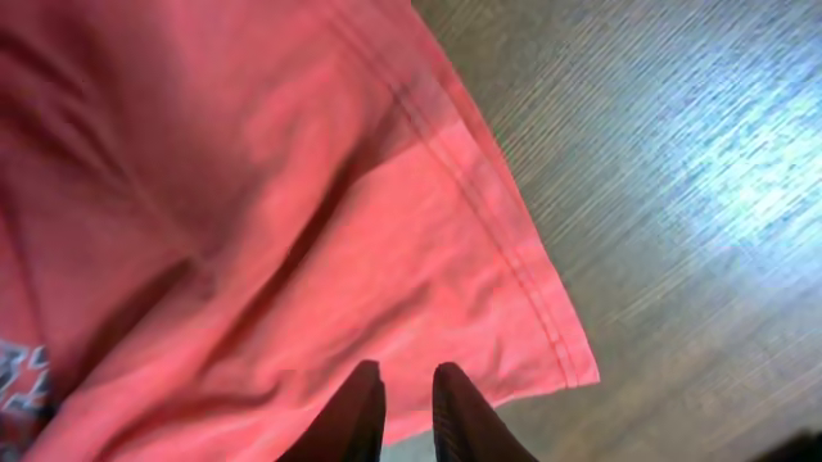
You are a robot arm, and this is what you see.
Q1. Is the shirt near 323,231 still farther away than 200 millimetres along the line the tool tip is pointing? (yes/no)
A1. no

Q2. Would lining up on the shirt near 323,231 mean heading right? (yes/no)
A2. no

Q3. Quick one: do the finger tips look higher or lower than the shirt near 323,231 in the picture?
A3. lower

